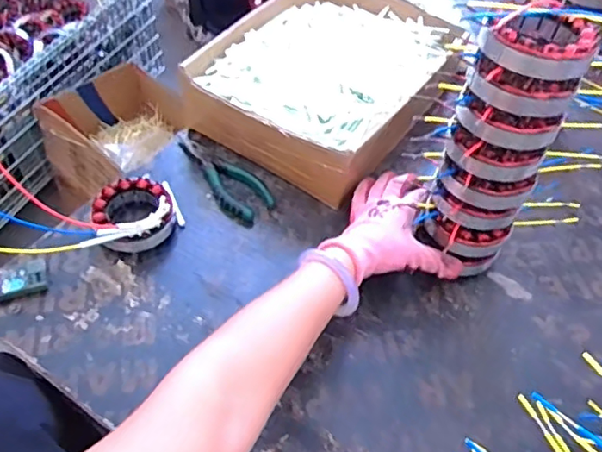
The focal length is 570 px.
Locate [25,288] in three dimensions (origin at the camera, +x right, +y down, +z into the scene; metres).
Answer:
(-0.274, 0.062, 0.554)

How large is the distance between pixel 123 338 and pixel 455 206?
13.30 inches

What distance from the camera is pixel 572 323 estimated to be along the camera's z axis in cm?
57.5

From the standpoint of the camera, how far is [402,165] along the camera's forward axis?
71.2 centimetres

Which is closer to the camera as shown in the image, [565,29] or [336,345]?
[565,29]

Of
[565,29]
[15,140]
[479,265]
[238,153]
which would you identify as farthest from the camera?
[15,140]

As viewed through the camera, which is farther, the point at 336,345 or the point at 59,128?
the point at 59,128

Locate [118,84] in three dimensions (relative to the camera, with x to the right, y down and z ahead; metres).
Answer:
(-0.400, -0.310, 1.226)

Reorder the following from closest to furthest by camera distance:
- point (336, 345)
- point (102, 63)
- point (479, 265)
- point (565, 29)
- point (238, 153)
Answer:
point (565, 29) < point (336, 345) < point (479, 265) < point (238, 153) < point (102, 63)

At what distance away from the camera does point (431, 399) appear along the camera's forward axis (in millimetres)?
516

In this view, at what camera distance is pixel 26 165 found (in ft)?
3.858

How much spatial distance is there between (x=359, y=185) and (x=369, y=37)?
242mm

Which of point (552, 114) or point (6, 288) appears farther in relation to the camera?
point (6, 288)

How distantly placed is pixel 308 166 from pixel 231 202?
0.097m

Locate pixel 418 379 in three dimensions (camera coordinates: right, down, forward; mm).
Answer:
(109, 142, 529)

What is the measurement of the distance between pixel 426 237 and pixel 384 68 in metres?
0.234

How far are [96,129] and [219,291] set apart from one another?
2.732 ft

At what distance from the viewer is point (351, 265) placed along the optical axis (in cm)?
51.4

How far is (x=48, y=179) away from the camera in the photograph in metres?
1.260

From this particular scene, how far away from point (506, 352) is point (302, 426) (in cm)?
21.0

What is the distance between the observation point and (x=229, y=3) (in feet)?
3.628

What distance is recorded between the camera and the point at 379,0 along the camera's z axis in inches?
32.13

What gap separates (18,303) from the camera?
546mm
